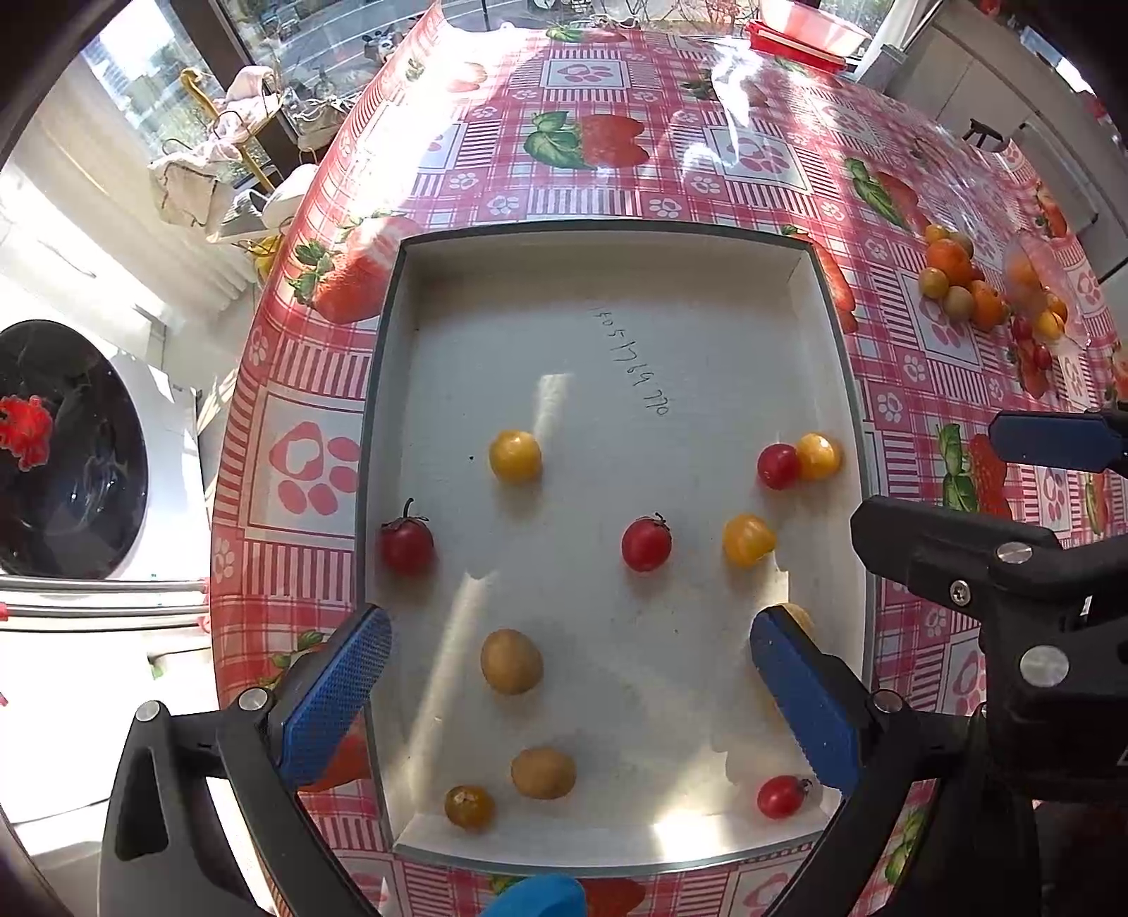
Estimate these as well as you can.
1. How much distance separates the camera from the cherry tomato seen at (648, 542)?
16.8 centimetres
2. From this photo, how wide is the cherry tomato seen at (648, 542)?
2.0 centimetres
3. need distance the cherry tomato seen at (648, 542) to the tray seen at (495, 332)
12.4 centimetres
